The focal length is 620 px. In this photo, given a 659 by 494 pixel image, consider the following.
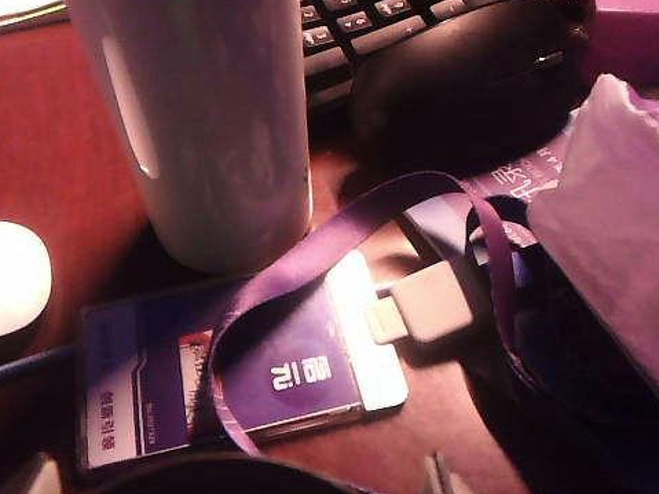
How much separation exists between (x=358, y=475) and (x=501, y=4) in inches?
7.21

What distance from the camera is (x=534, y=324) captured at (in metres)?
0.209

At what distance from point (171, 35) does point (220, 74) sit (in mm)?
18

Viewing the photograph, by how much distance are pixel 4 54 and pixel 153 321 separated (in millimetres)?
212

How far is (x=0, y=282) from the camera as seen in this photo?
229 mm

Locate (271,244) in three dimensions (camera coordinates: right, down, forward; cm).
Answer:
(-2.2, -0.1, 23.3)

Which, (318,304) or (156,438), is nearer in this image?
(156,438)

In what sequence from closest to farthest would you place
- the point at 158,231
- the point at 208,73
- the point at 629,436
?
the point at 208,73 → the point at 629,436 → the point at 158,231

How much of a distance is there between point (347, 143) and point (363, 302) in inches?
3.47

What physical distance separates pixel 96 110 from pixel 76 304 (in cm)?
11.6

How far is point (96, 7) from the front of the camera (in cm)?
15.4

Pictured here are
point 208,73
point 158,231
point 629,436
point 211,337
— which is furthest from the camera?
point 158,231

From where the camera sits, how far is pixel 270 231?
22.8 cm

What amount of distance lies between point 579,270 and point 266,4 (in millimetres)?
118

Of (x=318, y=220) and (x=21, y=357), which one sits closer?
(x=21, y=357)

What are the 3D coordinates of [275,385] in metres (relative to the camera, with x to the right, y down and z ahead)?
(-0.018, 0.046, 0.208)

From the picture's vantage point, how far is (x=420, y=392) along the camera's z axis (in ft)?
0.690

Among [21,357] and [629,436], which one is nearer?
[629,436]

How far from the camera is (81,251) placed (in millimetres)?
251

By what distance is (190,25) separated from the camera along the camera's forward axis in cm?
15.5

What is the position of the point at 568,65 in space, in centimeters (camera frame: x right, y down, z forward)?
(10.0, -7.6, 26.4)

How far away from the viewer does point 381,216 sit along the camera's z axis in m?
0.243

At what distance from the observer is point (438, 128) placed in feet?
0.819
